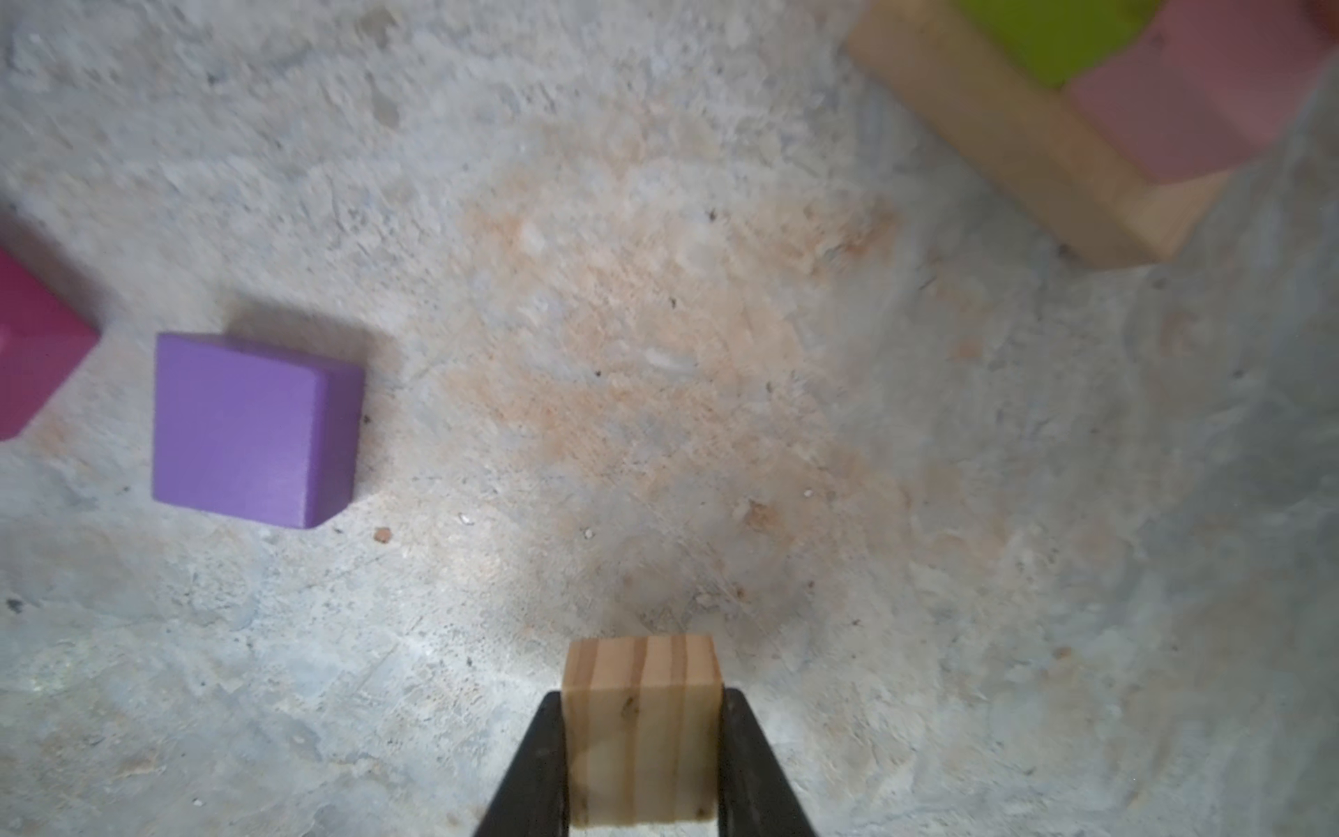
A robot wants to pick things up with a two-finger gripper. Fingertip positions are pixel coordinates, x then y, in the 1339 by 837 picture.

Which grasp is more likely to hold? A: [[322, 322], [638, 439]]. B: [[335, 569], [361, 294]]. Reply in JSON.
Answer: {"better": "B", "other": "finger_hits_object"}

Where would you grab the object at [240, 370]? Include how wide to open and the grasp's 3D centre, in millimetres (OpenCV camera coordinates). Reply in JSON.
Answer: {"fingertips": [[145, 399], [409, 451]], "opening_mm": 52, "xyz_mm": [-76, -5, 98]}

